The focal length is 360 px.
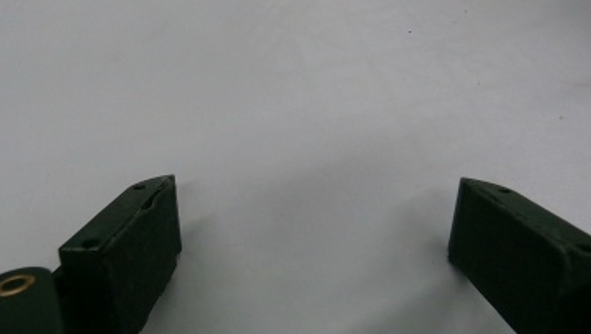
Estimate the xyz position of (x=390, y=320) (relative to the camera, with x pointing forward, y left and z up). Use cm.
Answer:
(13.6, -3.6, -5.9)

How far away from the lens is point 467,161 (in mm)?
191

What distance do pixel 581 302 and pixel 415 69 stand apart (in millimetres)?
179

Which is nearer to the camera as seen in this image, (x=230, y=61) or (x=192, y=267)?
(x=192, y=267)

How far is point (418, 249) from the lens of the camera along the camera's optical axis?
0.155m

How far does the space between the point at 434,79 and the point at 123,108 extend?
0.182m

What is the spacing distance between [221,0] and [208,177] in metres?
0.142

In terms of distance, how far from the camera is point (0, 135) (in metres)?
0.156

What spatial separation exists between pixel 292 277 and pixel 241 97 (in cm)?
9.8

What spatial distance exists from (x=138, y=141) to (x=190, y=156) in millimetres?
26

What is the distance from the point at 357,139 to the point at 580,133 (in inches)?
5.54

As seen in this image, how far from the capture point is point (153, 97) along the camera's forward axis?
18.1 centimetres

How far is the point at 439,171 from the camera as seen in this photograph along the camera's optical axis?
0.602 ft

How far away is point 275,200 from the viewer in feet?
0.518

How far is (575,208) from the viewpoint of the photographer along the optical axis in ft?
0.602

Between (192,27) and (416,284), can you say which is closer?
(416,284)

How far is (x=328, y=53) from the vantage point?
0.739 ft

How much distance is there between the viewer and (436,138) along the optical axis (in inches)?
7.76

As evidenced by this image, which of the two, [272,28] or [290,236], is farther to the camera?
[272,28]

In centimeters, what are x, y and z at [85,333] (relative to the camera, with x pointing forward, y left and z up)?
(8.1, 5.0, -4.0)

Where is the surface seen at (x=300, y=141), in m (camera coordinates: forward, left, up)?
(0.179, -0.002, 0.013)
